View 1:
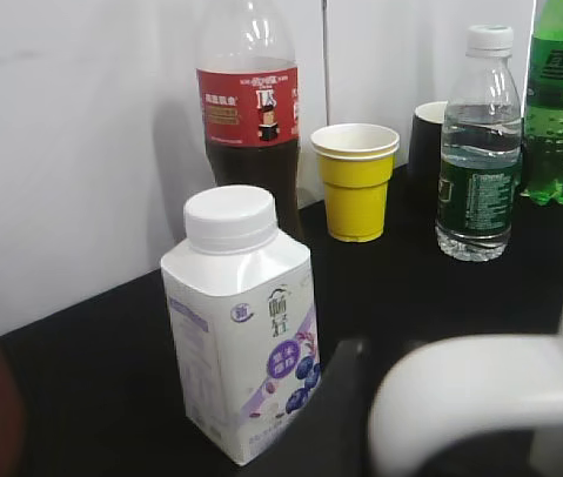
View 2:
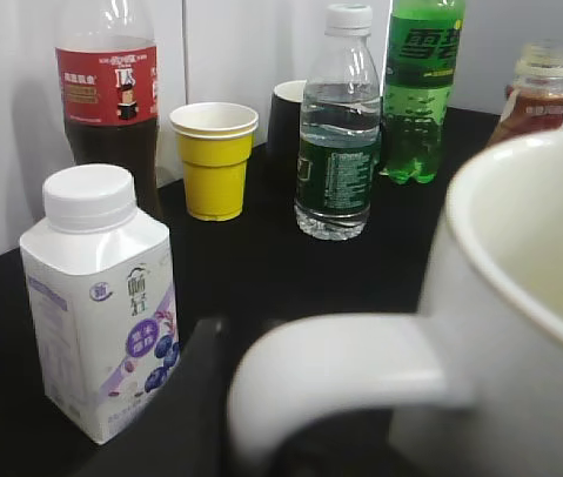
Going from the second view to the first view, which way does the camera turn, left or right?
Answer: Left.
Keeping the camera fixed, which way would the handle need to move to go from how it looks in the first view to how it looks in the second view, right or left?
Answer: Left.
